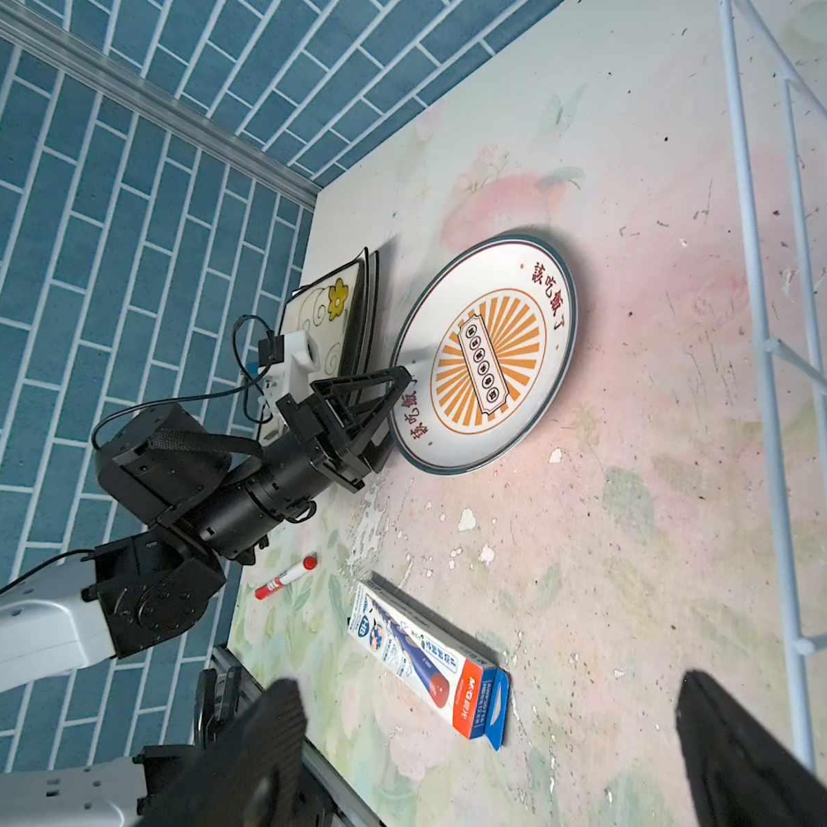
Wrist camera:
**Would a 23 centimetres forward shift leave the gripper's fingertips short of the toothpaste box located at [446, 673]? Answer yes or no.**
No

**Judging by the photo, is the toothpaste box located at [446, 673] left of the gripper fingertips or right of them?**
Left

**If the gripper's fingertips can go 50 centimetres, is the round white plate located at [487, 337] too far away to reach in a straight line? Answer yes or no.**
No

